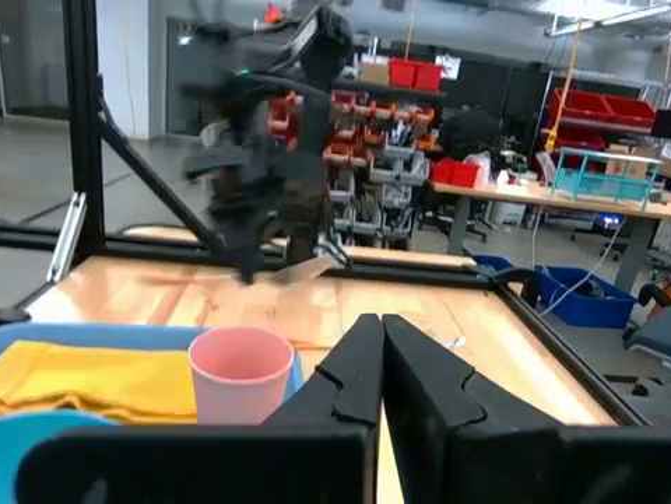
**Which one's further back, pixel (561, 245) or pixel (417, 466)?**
pixel (561, 245)

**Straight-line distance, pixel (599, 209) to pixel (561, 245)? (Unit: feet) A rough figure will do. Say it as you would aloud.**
five feet

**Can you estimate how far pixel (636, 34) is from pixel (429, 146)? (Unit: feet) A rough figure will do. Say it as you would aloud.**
thirteen feet

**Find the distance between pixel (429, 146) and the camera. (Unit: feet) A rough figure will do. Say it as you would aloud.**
seven feet

